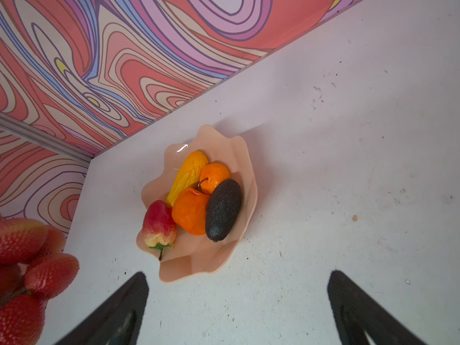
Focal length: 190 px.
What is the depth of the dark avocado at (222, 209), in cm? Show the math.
Real span: about 4.9 cm
Edges: (207, 204), (237, 215)
Span in pixels = sqrt((237 - 207)^2 + (215 - 204)^2) = 32 px
Depth = focal length * real span / span in pixels = 190 * 4.9 / 32 = 29.1 cm
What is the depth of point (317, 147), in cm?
31.9
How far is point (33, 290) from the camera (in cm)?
14.1
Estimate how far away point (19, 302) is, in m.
0.13
